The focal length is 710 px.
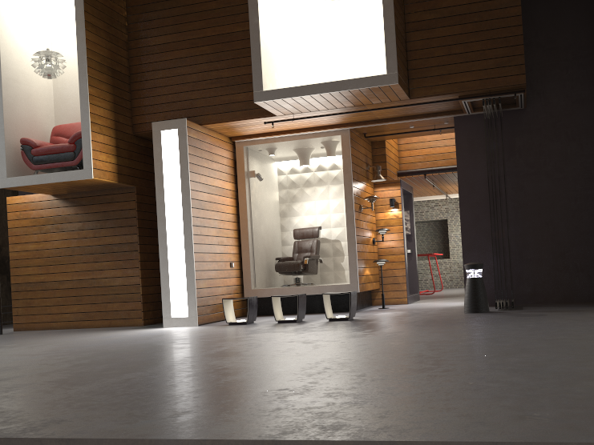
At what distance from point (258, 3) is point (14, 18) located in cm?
407

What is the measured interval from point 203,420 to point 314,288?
27.4 feet

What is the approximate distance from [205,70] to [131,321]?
4.12 m

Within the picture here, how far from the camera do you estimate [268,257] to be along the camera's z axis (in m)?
13.0

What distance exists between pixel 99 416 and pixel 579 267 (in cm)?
871

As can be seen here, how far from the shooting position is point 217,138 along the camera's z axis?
38.5 feet

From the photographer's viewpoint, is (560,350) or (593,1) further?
(593,1)

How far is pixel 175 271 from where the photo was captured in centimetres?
1059

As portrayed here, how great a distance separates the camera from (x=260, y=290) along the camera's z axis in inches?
474

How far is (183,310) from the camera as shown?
10.5 meters

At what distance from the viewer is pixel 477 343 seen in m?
5.92

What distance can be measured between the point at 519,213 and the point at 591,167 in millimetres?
1246

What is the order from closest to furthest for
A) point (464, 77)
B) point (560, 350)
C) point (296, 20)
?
1. point (560, 350)
2. point (464, 77)
3. point (296, 20)

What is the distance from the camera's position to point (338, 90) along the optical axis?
9480 millimetres

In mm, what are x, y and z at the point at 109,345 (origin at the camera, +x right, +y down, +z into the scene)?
(-2127, 1399, 8077)

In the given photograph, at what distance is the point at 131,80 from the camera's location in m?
11.5

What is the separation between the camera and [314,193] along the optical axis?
13.6 meters

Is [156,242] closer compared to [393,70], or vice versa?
[393,70]

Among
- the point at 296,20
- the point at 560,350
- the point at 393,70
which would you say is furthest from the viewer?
the point at 296,20

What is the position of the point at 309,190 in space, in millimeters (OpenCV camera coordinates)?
(247, -599, 13594)

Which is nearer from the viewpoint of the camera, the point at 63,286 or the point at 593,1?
the point at 593,1

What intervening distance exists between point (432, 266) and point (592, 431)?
18.1m

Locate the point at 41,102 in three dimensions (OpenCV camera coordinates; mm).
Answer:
(-4109, -1919, 11715)
